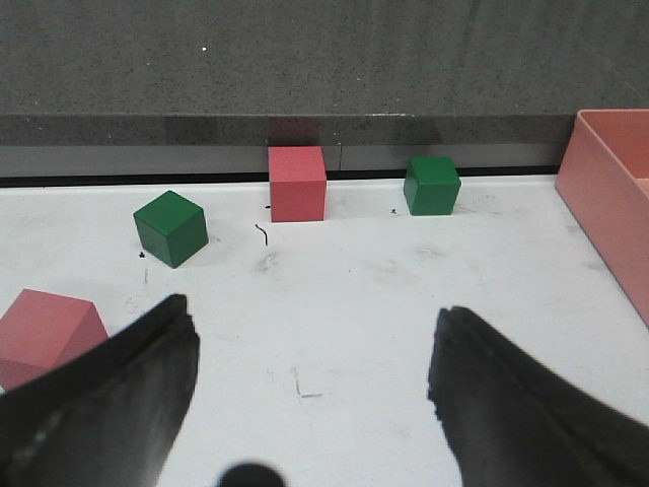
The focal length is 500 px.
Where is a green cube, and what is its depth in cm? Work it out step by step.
Position in the image: (172, 230)
Endpoints: (151, 200), (193, 254)
Size in the image = sqrt((193 - 151)**2 + (254 - 200)**2) = 68 px
Real size ~ 6.7 cm
Distance = focal length * real size / size in the image = 500 * 6.7 / 68 = 49.3 cm
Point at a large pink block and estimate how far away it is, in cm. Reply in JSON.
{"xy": [48, 329], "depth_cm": 37.6}
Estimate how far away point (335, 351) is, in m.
0.440
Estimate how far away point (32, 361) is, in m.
0.356
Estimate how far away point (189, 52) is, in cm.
62.9
